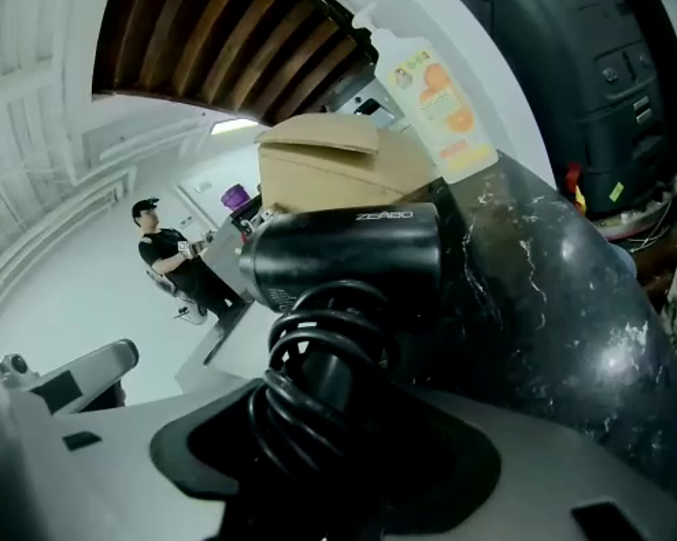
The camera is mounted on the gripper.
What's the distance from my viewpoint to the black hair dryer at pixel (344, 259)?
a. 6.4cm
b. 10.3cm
b

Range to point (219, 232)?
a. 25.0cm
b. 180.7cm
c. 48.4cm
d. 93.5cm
d

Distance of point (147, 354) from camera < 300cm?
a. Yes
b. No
a

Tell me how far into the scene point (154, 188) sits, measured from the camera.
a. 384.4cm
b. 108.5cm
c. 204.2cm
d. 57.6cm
c

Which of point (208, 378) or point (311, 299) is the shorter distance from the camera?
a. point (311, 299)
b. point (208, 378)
a

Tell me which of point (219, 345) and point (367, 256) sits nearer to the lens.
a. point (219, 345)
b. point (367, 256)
b

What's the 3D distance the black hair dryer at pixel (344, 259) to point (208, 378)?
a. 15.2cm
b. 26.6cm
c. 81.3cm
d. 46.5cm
d

